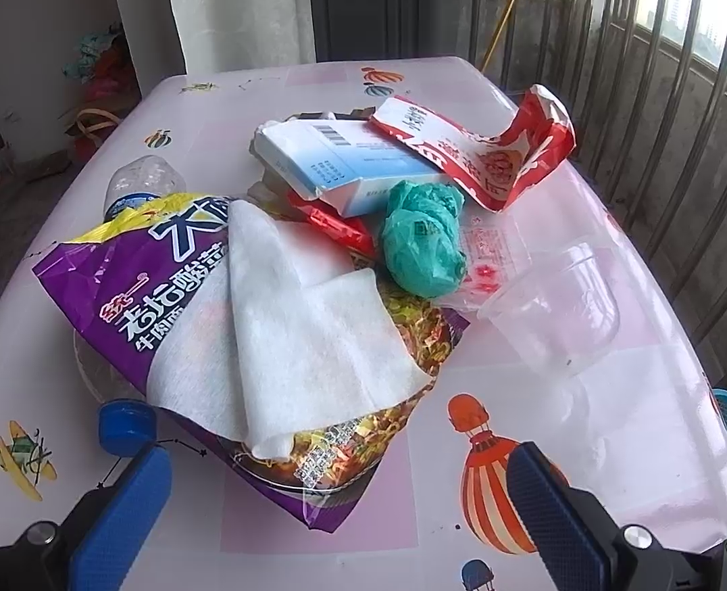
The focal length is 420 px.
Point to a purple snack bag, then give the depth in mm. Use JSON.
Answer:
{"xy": [145, 299], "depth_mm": 186}

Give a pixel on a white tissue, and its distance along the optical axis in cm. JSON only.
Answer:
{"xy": [307, 340], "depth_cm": 17.5}

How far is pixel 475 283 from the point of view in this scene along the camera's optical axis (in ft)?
0.882

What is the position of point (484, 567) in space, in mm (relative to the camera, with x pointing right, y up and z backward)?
(61, -128, -162)

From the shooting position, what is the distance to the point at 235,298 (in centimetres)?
18.4

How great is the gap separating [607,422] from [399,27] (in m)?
1.062

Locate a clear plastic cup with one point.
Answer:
(557, 313)

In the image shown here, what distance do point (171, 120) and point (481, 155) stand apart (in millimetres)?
410

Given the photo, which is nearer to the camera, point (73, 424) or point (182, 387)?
point (182, 387)

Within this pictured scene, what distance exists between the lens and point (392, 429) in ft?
0.578

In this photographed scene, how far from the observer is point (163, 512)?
0.577 feet

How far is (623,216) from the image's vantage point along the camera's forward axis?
3.707 ft

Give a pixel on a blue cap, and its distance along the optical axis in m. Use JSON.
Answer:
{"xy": [126, 424], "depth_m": 0.164}

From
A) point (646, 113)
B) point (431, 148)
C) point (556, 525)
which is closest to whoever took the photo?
point (556, 525)

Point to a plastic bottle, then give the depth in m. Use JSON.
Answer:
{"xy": [142, 188], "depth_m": 0.267}

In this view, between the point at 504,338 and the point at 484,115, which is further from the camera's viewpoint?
the point at 484,115

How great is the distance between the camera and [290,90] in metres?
0.557

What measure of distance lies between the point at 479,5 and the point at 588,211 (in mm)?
1461

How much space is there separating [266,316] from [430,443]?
0.109m

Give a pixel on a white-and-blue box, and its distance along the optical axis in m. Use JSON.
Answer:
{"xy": [334, 157], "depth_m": 0.250}

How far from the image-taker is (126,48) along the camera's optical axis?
1053mm

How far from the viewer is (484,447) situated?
0.206 meters

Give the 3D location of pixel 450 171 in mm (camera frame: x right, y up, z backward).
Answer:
(69, 97, -311)
